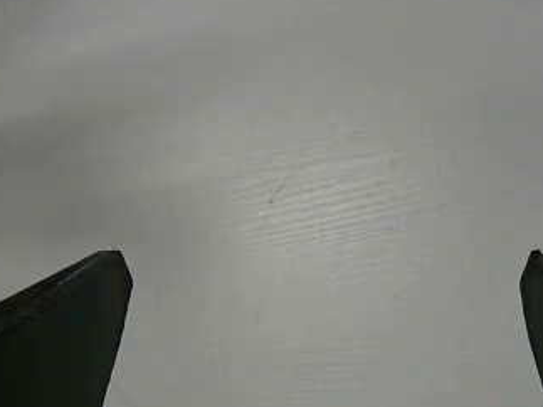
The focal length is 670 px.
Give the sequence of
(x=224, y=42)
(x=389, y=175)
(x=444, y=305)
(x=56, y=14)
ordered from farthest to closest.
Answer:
(x=56, y=14) > (x=224, y=42) > (x=389, y=175) > (x=444, y=305)

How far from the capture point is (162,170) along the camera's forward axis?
1.389ft

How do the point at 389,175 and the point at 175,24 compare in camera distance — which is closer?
the point at 389,175

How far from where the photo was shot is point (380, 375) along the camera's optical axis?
344mm

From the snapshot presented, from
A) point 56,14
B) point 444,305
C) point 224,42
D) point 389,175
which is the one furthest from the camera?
point 56,14

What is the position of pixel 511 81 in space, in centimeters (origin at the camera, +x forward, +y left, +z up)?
(35.3, -13.2, 6.7)

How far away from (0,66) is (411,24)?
30.4 centimetres

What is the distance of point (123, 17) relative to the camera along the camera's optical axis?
1.527ft

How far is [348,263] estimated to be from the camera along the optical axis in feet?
1.195

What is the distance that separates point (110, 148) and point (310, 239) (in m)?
0.155

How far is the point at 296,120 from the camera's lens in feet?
1.300

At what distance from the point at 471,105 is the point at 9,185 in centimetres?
31.3

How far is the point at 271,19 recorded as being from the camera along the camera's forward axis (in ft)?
1.377

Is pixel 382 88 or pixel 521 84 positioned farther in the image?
pixel 382 88

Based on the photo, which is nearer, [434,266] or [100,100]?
[434,266]

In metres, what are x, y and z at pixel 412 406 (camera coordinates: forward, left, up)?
(0.334, -0.072, -0.102)

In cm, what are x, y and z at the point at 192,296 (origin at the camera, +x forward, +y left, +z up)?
(39.5, 4.6, -5.4)

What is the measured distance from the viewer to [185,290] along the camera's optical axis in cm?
39.8

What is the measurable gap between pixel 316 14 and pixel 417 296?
18.5cm

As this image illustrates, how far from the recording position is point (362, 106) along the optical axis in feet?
1.255

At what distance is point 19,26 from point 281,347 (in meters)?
0.316

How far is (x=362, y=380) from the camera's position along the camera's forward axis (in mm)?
347

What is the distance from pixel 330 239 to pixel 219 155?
9.1cm
